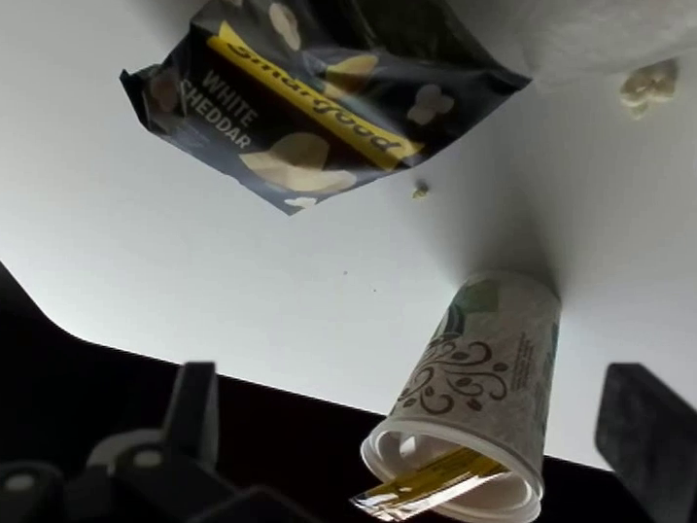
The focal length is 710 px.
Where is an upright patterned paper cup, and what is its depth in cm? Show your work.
Position in the image: (485, 365)
Opposite edges: (401, 390), (549, 403)
Apparent size = √((549 - 401)² + (403 - 390)²) = 149 px
Real size ≈ 7.3 cm
Distance from the camera = focal length × real size / apparent size = 710 × 7.3 / 149 = 34.8 cm
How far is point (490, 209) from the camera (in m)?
0.368
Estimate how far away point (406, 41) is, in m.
0.268
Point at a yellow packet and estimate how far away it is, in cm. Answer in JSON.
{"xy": [435, 482], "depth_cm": 35.7}
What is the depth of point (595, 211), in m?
0.339
